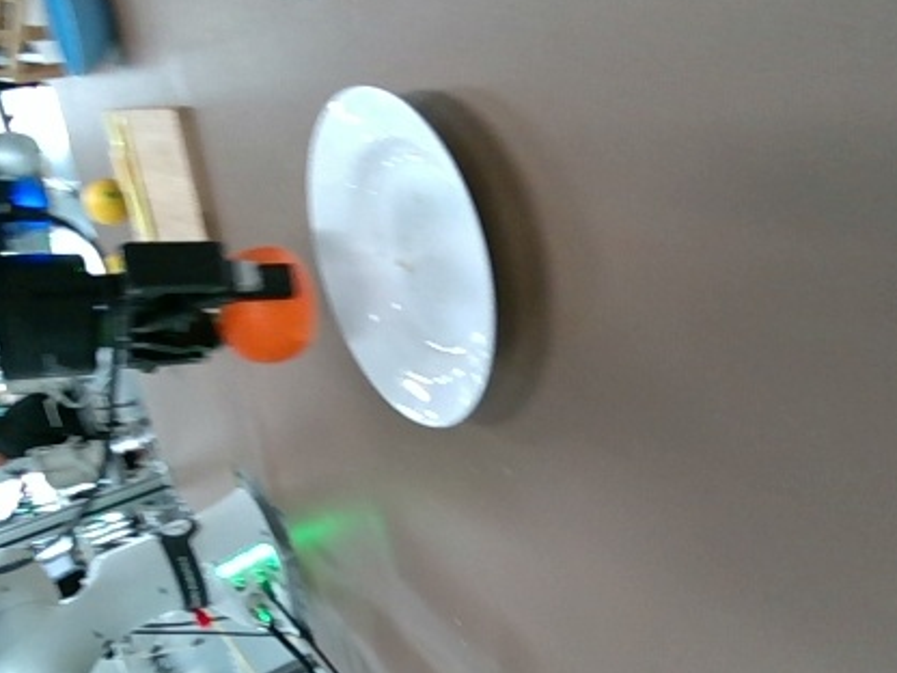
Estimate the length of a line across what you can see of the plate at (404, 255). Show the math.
Actual span ~ 22.1 cm
Edge pixels: (365, 86), (440, 427)
Span in the image = sqrt((440 - 365)**2 + (427 - 86)**2) = 349 px
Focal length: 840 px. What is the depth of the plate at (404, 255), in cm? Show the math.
Depth = focal length * actual span / span in the image = 840 * 22.1 / 349 = 53.2 cm
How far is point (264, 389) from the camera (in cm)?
99.4
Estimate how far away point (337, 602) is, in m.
1.025
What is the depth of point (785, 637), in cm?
40.3
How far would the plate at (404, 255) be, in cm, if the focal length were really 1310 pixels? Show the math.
Depth = focal length * actual span / span in the image = 1310 * 22.1 / 349 = 83.0 cm
